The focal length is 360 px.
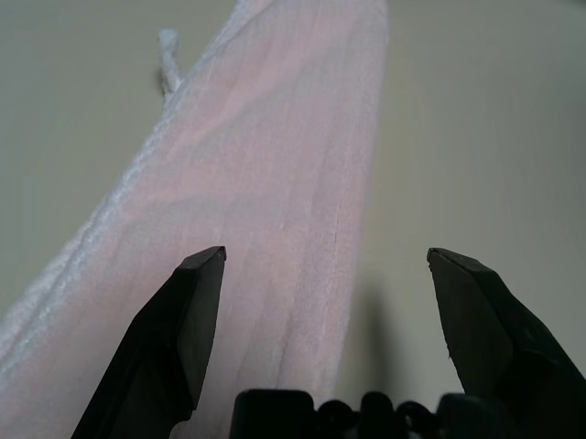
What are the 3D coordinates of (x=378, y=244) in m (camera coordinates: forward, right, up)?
(0.171, 0.040, -0.010)

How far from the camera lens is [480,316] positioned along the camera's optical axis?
0.086m

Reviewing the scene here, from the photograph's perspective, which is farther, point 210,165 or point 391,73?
point 391,73

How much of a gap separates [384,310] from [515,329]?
8.0 centimetres

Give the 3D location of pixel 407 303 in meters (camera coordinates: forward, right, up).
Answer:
(0.156, 0.049, -0.034)

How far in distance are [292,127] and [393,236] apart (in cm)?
7.9

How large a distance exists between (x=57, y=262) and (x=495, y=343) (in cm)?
16.0

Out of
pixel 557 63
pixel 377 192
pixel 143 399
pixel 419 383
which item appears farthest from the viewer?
pixel 557 63

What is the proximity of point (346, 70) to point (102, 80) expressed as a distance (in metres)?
0.149

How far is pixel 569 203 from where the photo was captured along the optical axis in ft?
0.624

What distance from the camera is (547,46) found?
0.273m

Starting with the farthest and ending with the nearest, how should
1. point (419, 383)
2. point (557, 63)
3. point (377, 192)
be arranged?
point (557, 63) → point (377, 192) → point (419, 383)

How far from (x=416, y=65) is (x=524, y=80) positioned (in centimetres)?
7.5

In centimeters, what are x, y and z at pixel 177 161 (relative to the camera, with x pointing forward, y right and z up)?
(17.8, -5.8, 3.1)

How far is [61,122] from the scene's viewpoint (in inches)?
7.67

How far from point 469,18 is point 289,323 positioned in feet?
0.952

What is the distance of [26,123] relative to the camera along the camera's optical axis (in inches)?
7.58

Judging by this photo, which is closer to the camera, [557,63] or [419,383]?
[419,383]

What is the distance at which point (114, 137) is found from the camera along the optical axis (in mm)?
191

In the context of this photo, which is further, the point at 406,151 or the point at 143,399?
the point at 406,151

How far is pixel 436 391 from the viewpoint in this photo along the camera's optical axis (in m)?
0.137

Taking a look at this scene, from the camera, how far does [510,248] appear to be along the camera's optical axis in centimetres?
17.3

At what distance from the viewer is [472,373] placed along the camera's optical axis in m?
0.089
